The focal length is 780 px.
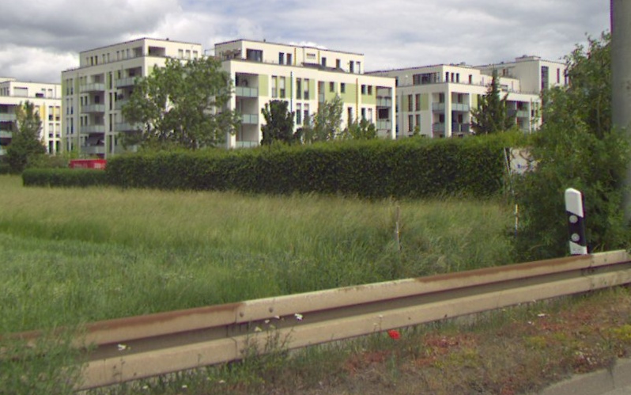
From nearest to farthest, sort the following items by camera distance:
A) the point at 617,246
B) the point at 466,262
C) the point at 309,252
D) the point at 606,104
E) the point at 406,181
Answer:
the point at 617,246 < the point at 606,104 < the point at 309,252 < the point at 466,262 < the point at 406,181

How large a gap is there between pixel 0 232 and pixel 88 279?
12749mm

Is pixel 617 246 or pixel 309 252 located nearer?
pixel 617 246

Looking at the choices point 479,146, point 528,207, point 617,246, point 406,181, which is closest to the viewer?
point 617,246

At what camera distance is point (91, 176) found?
213 ft

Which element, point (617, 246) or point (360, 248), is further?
point (360, 248)

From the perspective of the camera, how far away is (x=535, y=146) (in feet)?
26.4

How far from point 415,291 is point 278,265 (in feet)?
9.52

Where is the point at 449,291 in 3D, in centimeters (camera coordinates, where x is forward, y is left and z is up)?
(1548, -247, -169)

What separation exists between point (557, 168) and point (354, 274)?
7.56 meters

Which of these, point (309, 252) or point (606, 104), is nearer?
point (606, 104)

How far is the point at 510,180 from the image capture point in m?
8.57

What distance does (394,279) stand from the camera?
1566 centimetres

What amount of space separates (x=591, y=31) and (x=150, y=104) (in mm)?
56396

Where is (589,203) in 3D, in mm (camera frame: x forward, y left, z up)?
(7736, -2499, -42)

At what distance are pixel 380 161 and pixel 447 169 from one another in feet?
13.5

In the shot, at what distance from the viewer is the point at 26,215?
29.1m

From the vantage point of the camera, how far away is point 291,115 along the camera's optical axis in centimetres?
7945

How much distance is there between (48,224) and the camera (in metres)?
27.1

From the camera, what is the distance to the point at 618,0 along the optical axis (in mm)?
8125

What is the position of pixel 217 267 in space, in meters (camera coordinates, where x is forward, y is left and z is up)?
(15.43, 1.94, -1.32)

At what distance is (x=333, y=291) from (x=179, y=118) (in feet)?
169

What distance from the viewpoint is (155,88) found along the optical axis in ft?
207
